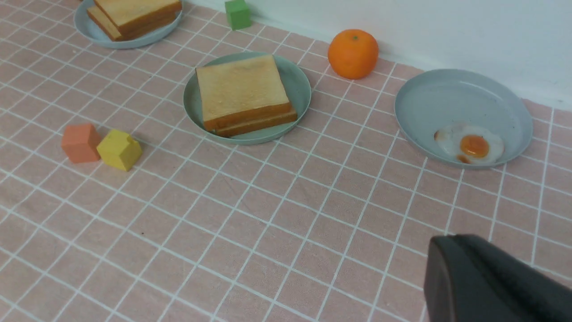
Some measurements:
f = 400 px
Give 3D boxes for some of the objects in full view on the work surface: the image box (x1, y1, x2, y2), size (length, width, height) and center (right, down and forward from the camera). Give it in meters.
1. yellow block: [97, 129, 142, 171]; [0.039, 0.037, 0.038]; [-0.216, -0.010, 0.540] m
2. orange block: [61, 123, 101, 163]; [0.038, 0.035, 0.040]; [-0.268, -0.021, 0.549] m

